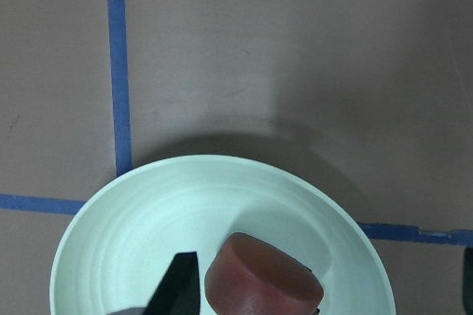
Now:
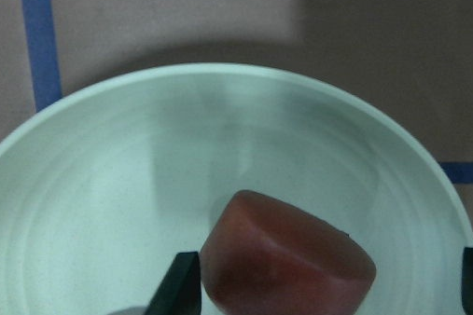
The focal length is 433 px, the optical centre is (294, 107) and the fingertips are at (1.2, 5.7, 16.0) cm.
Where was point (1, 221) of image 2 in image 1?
[90, 239]
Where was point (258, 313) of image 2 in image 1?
out of view
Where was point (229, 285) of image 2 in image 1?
[221, 296]
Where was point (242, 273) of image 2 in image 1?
[228, 289]
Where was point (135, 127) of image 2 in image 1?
[172, 186]
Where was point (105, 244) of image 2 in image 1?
[151, 260]
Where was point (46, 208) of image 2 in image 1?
[117, 234]
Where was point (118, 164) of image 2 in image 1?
[162, 208]
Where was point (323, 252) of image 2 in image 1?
[283, 279]
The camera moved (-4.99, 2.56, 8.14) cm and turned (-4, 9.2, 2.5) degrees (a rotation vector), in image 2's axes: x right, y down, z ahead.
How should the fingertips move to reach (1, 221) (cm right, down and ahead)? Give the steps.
Match in image 1: (90, 239)
Lens distortion: small
Corrected for the turn = (90, 239) rotated by (4, -9.2, -2.5) degrees = (9, 228)
Parallax in x = 9 - 1 = 8 px, too small to triangulate
Estimated depth ~ 15.1 cm
Right of the camera = (x - centre x) * depth / focal length = (1 - 294) * 15.1 / 433 = -10.2 cm
Down from the camera = (y - centre y) * depth / focal length = (221 - 107) * 15.1 / 433 = 4.0 cm
Offset = (right, down, depth) - fingertips = (-10.2, 4.0, 15.1) - (1.2, 5.7, 16.0) = (-11.4, -1.7, -0.9) cm
If I closed now, would that point be between the fingertips? no
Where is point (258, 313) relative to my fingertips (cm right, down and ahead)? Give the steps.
Match in image 1: out of view, so can't triangulate
Estimated depth ~ 14.1 cm
Right of the camera = (x - centre x) * depth / focal length = (258 - 294) * 14.1 / 433 = -1.2 cm
Down from the camera = (y - centre y) * depth / focal length = (313 - 107) * 14.1 / 433 = 6.7 cm
Offset = (right, down, depth) - fingertips = (-1.2, 6.7, 14.1) - (1.2, 5.7, 16.0) = (-2.4, 1.0, -1.9) cm
If I closed now, would that point be between the fingertips? maybe
